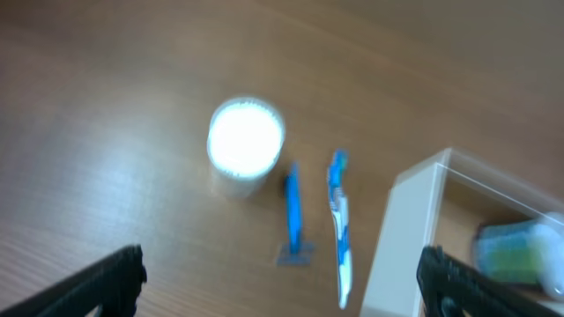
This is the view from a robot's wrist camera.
Quick one: fingertip distance to the round white-lidded jar at 248,130? Give it in centimeters.
=> 23.8
Approach-axis distance from fingertips to the blue-and-white toothbrush at 337,198, please. Give it in centimeters.
=> 26.0
Is the gripper more to the left than the blue-and-white toothbrush at 337,198 is? Answer yes or no.
=> Yes.
